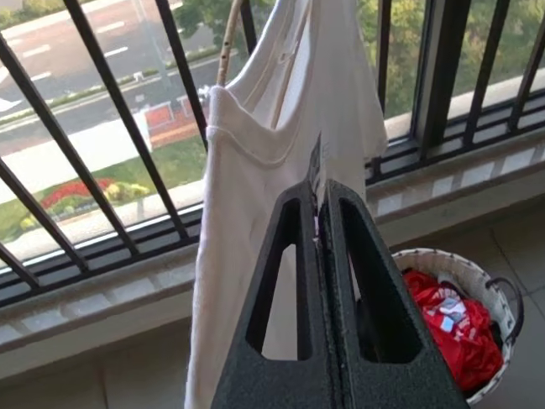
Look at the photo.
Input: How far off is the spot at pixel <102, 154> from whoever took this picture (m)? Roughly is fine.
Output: 1.15
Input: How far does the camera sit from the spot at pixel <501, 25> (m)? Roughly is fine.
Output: 1.13
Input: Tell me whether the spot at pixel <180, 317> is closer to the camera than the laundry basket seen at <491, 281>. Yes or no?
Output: no
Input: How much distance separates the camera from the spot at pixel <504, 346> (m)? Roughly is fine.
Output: 1.13
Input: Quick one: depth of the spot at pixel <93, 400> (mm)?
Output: 1448
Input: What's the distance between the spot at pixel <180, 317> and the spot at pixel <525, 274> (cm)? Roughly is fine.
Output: 100
